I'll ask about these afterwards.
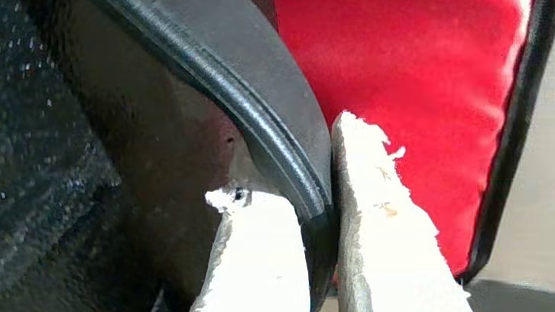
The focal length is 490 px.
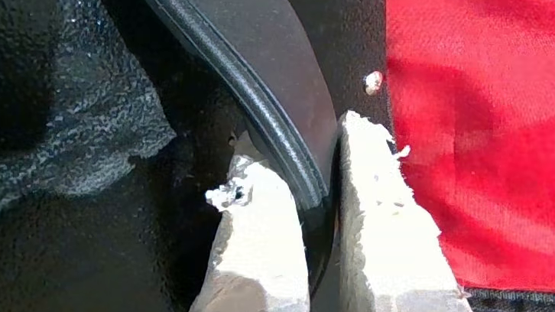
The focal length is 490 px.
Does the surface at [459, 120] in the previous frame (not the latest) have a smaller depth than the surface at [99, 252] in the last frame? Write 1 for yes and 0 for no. 0
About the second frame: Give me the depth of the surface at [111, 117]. About 12.0 centimeters.
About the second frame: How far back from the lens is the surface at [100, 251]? About 12.8 centimeters.
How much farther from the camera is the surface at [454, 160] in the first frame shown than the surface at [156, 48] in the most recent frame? 10.7 centimeters.
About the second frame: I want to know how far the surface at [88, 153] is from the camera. About 11.9 centimeters.
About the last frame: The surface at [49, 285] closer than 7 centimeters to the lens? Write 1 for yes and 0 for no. 0
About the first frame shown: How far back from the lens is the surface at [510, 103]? About 20.9 centimeters.
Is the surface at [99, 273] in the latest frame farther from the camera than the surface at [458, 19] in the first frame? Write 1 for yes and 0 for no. 0
